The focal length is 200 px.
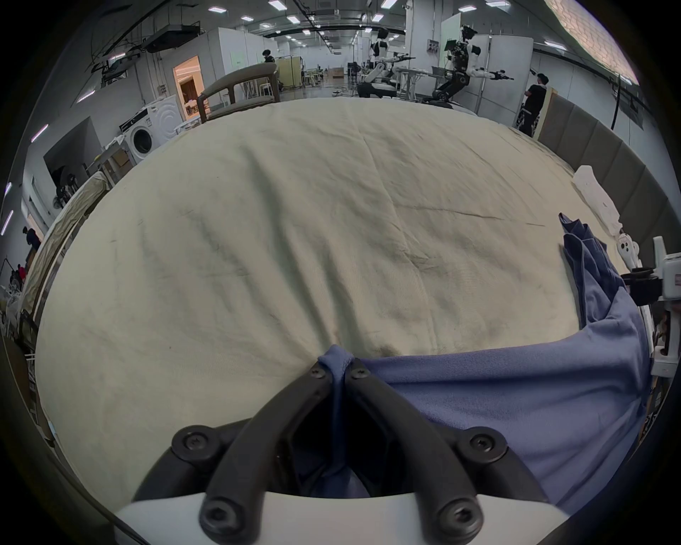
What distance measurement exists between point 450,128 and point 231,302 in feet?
1.79

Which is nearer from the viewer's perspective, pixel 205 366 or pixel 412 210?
pixel 205 366

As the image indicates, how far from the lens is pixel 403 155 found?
0.23m

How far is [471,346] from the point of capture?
111 mm

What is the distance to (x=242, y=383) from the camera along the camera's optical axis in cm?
9.3

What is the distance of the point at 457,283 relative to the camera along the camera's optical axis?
13.3cm

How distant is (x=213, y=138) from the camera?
14.22 inches

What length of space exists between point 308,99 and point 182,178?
0.63 metres

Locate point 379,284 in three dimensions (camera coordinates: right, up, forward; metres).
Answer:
(0.025, -0.007, 0.131)

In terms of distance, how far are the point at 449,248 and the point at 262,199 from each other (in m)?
0.17

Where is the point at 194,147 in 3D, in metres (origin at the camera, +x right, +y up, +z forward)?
(-0.363, 0.312, 0.346)

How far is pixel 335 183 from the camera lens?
19.0 cm

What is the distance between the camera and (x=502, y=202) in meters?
0.18

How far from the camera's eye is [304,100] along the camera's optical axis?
0.56 metres

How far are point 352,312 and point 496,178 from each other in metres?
0.30

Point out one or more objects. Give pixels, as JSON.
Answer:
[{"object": "blue short-sleeved shirt", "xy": [515, 397]}]

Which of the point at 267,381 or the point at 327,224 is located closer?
the point at 267,381

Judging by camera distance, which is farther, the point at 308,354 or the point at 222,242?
the point at 222,242
